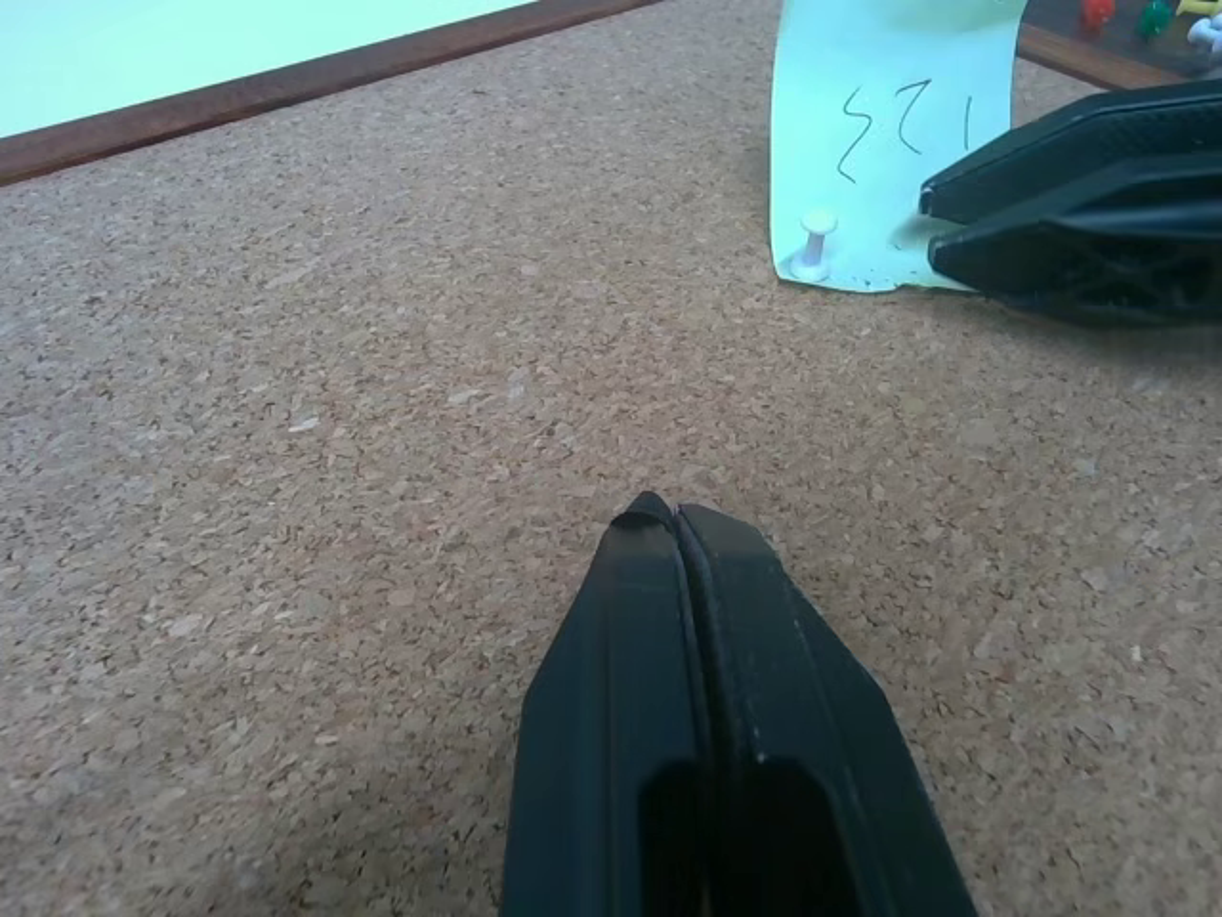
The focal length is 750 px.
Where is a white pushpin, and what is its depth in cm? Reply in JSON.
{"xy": [808, 266], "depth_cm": 14.5}
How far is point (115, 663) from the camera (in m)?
0.091
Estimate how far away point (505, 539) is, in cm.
10.4
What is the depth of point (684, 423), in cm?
12.0
